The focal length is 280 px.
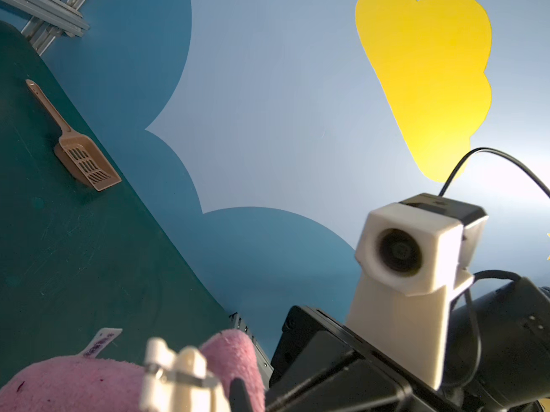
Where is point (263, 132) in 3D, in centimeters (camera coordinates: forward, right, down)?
(58.5, -3.0, -13.6)

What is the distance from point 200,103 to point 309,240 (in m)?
0.359

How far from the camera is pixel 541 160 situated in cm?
60.7

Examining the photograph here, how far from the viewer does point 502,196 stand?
0.625m

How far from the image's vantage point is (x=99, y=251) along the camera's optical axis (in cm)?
37.9

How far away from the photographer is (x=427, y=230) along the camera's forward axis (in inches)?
5.13

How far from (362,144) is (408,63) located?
0.139 m

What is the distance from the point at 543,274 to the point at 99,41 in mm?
993

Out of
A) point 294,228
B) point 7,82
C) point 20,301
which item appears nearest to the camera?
point 20,301

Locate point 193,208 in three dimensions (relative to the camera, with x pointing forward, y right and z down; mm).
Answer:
(621, -190, 7)

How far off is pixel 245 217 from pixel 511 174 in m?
0.502

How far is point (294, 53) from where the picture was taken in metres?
0.550

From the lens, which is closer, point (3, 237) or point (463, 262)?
point (463, 262)

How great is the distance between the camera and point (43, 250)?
29.7 centimetres

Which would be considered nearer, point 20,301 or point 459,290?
point 459,290

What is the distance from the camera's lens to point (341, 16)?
21.12 inches

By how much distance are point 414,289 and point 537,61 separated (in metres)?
0.610

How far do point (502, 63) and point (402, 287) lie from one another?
582 mm

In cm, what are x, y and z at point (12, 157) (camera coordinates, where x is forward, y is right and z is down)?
(32.2, -35.0, -6.2)

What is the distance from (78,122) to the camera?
49.0 centimetres

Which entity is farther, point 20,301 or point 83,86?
point 83,86

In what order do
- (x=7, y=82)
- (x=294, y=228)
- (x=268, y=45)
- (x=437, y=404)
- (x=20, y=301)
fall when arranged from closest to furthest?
(x=437, y=404)
(x=20, y=301)
(x=7, y=82)
(x=268, y=45)
(x=294, y=228)

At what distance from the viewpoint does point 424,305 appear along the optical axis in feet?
0.483
